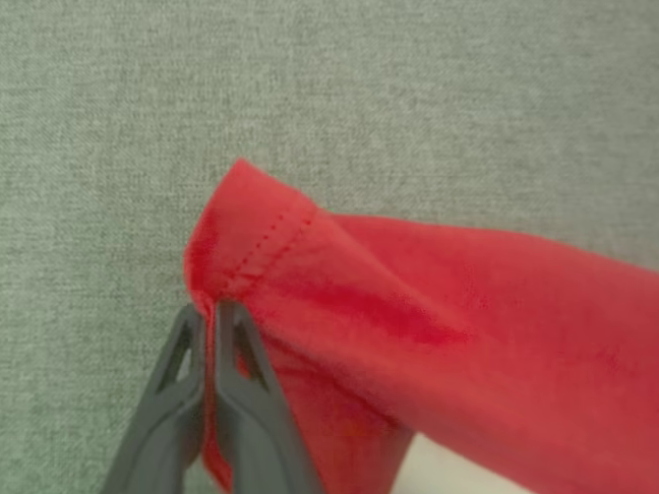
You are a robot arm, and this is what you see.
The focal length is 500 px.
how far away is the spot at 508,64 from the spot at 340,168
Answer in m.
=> 0.058 m
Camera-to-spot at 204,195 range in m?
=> 0.117 m
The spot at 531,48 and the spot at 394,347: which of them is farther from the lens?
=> the spot at 531,48
